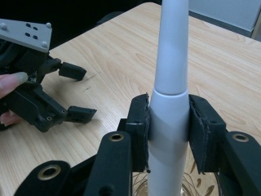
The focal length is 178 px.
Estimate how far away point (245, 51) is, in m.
0.323
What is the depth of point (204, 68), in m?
0.305
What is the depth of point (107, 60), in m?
0.342
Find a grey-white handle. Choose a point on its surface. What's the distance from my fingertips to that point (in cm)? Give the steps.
Where the fingertips would meet: pixel (166, 111), depth ≈ 11.2 cm
Grey-white handle: pixel (171, 73), depth ≈ 7.9 cm
Ahead = object depth - fingertip depth = 7.9 - 11.2 = -3.3 cm
Right of the fingertips ≈ 0.0 cm
Down from the fingertips ≈ -1.9 cm
Distance = √(ahead² + right² + down²) = √((-3.3)² + 0.0² + (-1.9)²) = 3.8 cm
